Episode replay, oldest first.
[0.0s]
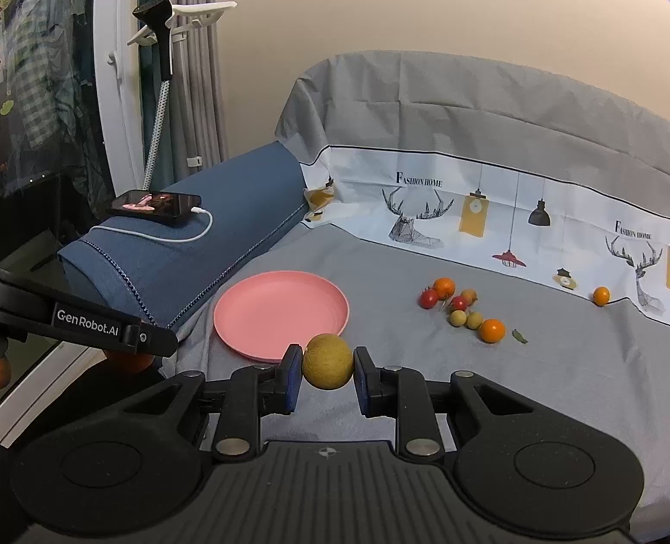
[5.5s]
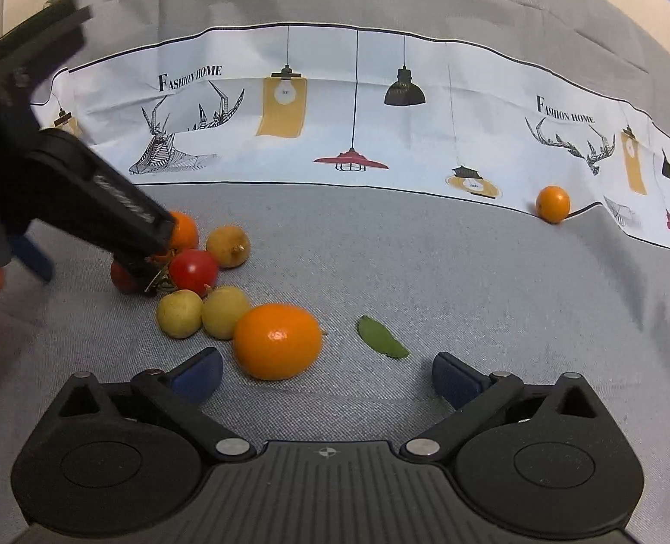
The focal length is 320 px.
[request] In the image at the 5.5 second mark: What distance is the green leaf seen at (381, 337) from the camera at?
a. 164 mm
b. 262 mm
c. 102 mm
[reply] a
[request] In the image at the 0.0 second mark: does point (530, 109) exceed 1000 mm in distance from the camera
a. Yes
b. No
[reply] b
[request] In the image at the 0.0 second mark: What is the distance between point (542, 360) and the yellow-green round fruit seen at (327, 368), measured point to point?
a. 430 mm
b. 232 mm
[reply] a
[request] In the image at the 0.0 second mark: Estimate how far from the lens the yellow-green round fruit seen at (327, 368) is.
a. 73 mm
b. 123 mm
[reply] b
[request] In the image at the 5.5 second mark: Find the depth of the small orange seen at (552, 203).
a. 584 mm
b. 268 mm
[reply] b
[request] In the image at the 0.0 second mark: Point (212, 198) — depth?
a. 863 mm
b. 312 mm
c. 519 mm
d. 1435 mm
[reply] c
